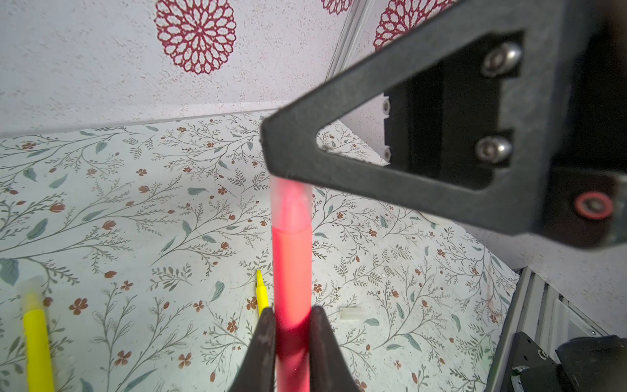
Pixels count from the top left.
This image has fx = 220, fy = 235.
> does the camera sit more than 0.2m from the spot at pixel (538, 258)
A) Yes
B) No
A
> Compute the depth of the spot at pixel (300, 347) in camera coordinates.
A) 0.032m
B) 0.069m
B
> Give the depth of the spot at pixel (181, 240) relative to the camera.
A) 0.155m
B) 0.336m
B
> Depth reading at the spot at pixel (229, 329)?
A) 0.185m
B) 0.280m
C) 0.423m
B
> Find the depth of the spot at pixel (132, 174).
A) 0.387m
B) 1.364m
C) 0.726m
A
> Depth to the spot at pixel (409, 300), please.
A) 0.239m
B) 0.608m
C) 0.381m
C
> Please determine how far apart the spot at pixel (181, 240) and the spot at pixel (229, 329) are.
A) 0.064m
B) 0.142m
B
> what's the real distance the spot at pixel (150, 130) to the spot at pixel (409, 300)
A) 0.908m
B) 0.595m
B
